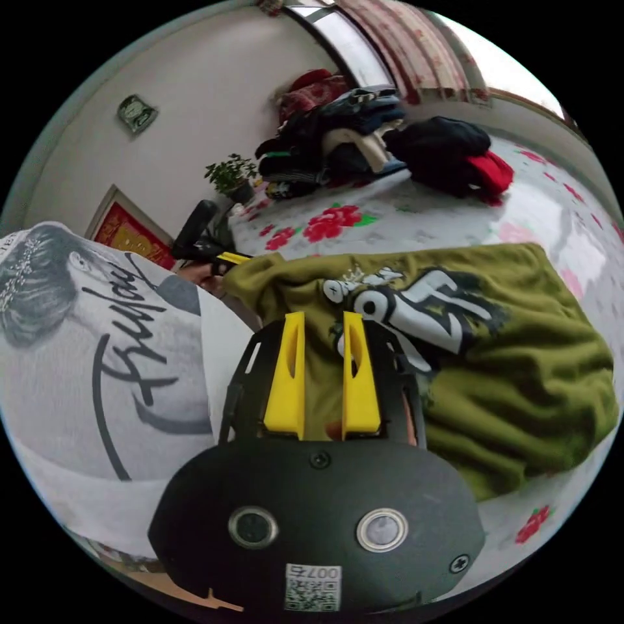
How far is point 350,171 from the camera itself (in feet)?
2.133

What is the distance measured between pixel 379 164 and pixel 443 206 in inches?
12.65

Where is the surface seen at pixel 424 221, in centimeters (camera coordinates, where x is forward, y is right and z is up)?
(37.4, 28.7, 24.0)

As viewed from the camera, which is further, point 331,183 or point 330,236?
point 331,183

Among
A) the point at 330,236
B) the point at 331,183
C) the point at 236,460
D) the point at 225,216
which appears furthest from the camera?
the point at 225,216

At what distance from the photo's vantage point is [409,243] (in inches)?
14.12

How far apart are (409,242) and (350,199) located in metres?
0.364

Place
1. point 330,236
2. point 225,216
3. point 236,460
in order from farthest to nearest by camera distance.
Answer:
point 225,216, point 330,236, point 236,460

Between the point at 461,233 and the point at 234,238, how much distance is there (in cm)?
107.0

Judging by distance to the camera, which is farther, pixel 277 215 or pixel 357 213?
pixel 277 215

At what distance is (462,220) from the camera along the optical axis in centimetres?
31.8

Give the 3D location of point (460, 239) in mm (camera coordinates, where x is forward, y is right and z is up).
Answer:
(297, 327, 169)

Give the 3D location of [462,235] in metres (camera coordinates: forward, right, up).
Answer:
(0.299, 0.339, 0.181)

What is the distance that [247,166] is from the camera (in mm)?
1150

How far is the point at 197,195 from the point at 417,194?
2068mm

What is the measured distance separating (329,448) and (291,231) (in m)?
0.722

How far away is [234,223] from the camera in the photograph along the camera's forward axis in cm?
117.9

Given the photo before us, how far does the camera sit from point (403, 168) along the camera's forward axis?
22.78 inches

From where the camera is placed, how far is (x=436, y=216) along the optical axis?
36.4 cm

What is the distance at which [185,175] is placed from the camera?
4.093 feet

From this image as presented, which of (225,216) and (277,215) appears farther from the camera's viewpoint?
(225,216)

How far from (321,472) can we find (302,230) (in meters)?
0.681

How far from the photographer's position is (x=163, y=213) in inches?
55.58
